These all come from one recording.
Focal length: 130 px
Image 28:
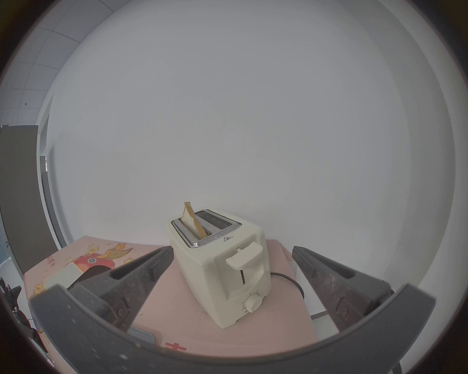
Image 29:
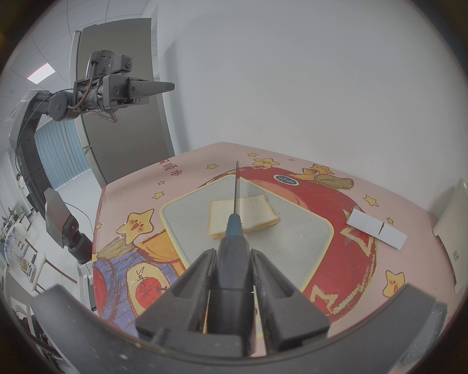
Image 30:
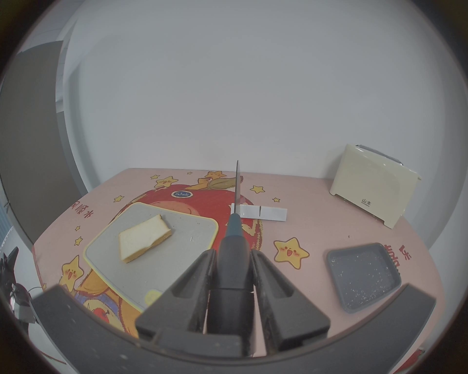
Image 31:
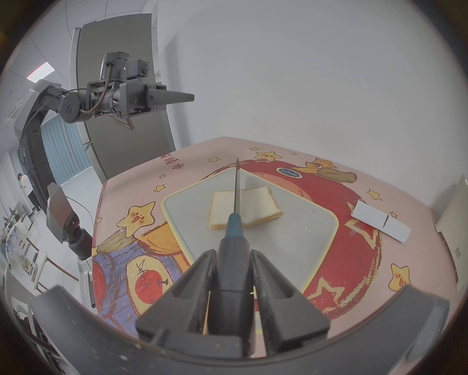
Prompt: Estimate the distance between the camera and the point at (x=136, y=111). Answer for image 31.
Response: 5.5 in.

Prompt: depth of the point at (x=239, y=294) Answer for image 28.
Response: 5.6 in.

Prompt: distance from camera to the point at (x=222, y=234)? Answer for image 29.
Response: 6.4 in.

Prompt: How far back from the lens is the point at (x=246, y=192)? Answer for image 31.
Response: 8.1 in.

